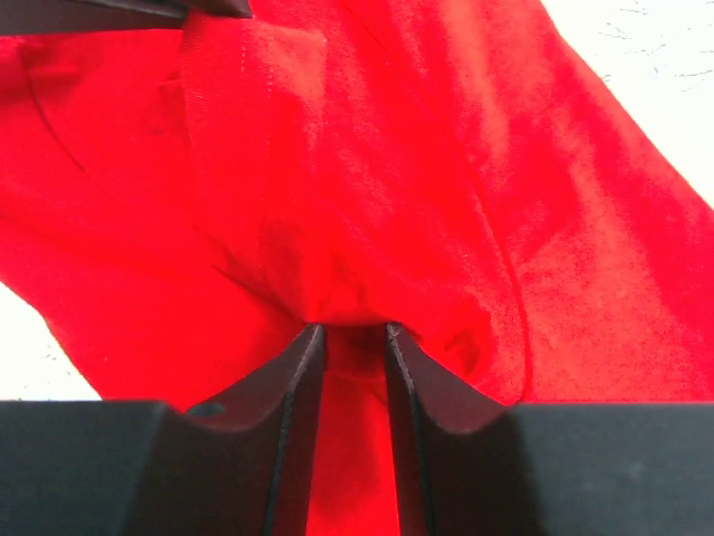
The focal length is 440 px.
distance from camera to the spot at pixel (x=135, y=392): 15.9 centimeters
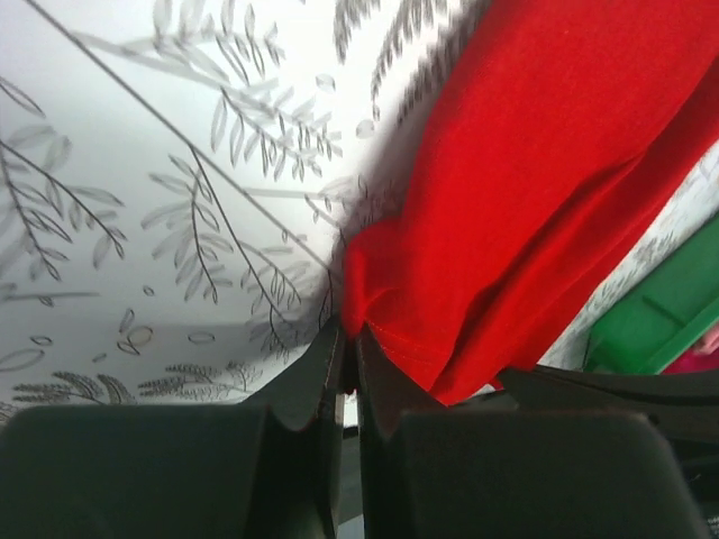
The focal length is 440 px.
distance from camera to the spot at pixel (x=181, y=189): 8.7 centimeters
